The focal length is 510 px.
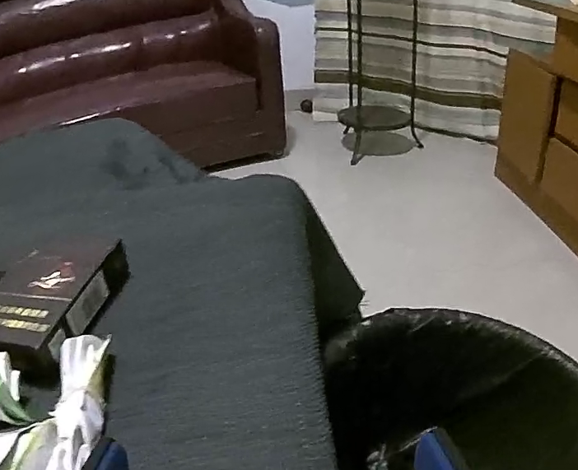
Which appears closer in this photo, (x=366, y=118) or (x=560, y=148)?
(x=560, y=148)

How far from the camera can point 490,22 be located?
5.735 feet

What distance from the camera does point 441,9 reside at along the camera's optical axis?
5.961 ft

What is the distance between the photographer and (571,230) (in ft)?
4.219

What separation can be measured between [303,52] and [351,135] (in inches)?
23.36

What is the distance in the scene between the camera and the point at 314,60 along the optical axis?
2.299 meters

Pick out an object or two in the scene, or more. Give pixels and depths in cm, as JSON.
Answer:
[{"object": "black-lined bin", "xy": [525, 388], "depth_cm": 35.3}]

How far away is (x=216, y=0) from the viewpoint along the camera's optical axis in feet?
6.508

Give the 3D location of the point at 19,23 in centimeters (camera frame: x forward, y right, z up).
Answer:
(175.7, -108.6, 92.6)

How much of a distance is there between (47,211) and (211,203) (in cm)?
12.1

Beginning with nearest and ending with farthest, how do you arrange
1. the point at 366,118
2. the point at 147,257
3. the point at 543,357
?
the point at 147,257 < the point at 543,357 < the point at 366,118

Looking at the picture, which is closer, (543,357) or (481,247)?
(543,357)

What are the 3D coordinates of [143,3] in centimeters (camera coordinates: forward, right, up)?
(194.0, -59.7, 100.8)

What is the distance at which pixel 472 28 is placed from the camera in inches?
70.96

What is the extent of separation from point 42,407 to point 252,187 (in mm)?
203

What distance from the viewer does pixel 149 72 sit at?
190.9 cm

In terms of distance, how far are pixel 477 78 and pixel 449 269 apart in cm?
103.7

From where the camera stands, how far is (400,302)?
115.6 cm
